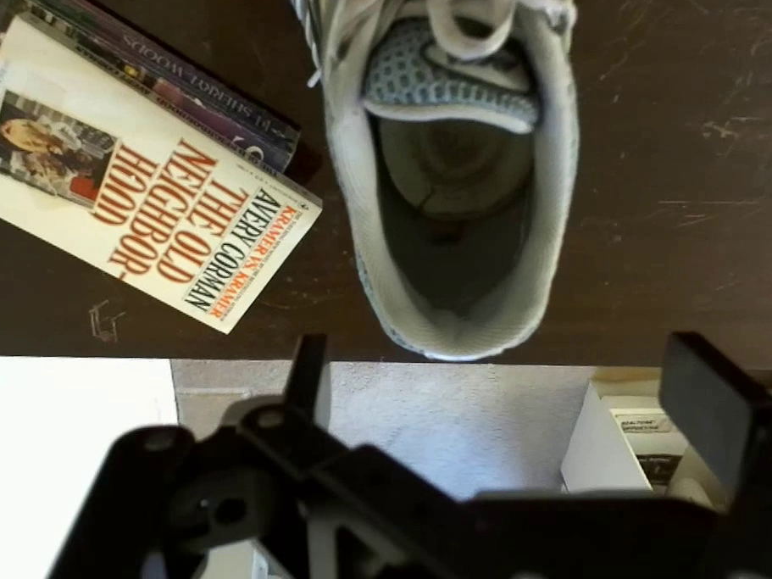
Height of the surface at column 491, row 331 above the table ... 223 millimeters.
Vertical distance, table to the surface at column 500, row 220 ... 180 millimeters.
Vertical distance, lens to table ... 379 millimeters.
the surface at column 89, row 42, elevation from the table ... 30 millimeters.
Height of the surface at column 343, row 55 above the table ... 213 millimeters.
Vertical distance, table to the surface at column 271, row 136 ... 21 millimeters.
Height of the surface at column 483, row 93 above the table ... 222 millimeters.
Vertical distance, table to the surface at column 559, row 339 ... 0 millimeters.
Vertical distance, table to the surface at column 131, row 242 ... 48 millimeters.
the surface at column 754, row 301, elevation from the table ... 0 millimeters.
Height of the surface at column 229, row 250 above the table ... 47 millimeters.
